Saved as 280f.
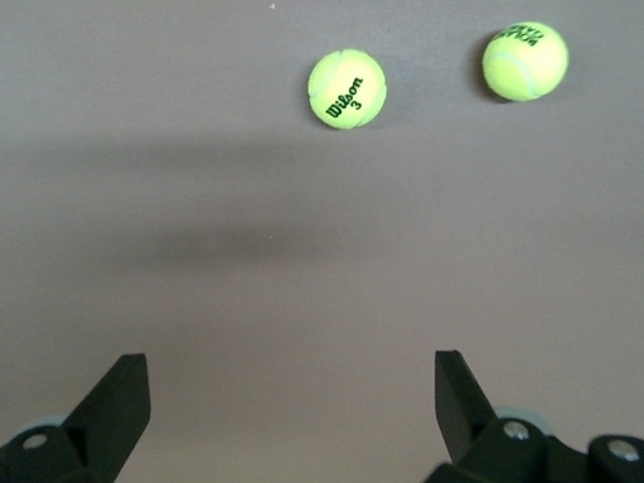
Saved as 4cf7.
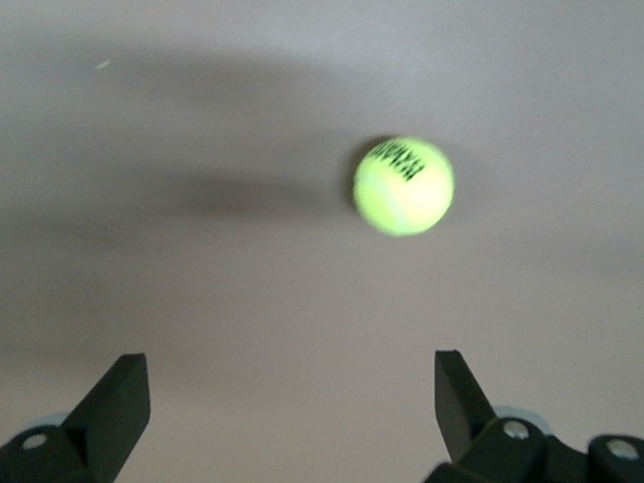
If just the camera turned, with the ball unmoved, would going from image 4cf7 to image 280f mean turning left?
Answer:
yes
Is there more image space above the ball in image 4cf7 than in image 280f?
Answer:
yes
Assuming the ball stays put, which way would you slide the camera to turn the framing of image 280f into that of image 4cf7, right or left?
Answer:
right
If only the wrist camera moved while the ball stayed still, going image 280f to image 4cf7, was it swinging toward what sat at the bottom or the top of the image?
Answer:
the top
